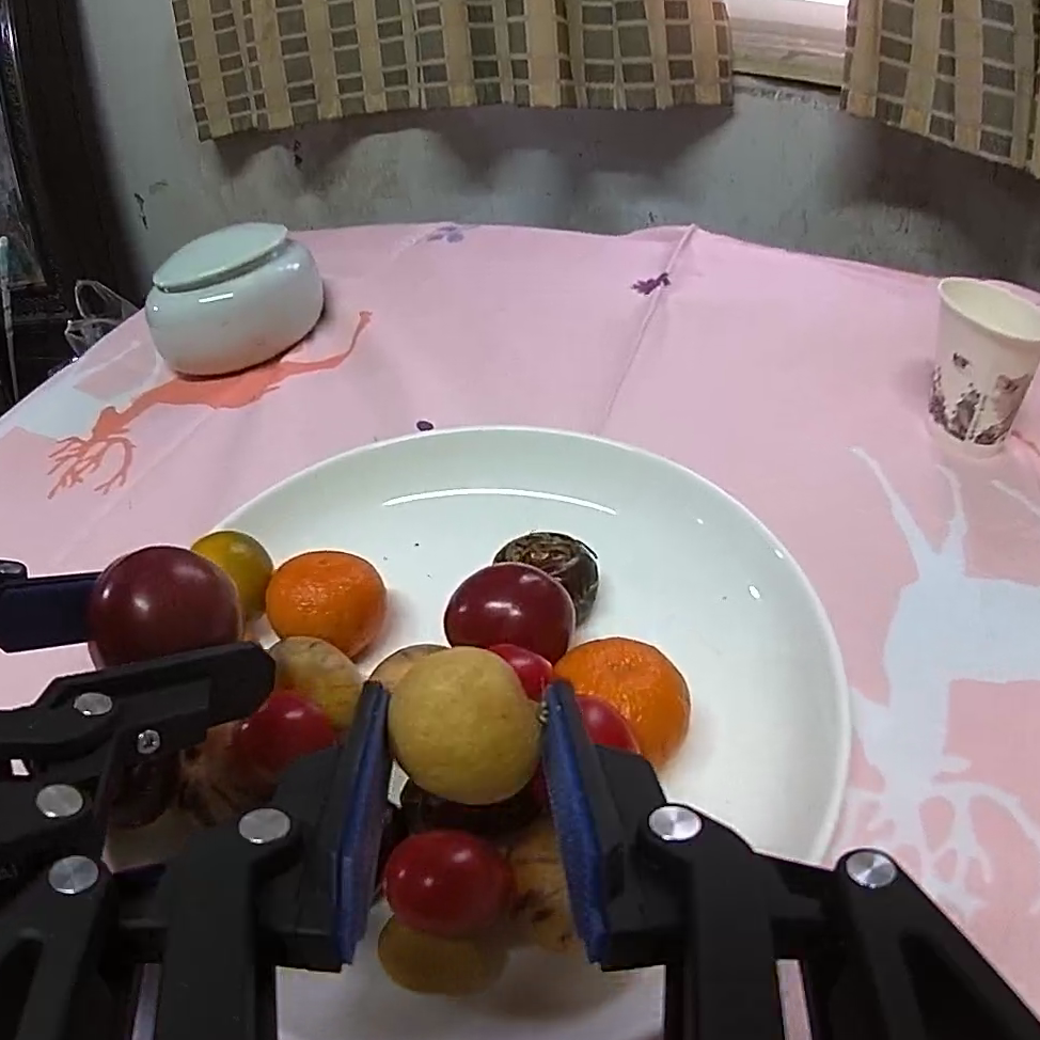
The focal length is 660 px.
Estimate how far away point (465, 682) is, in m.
0.108
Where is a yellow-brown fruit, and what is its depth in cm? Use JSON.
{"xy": [462, 722], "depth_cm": 10.4}
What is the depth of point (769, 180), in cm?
78.5
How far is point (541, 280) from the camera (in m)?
0.472
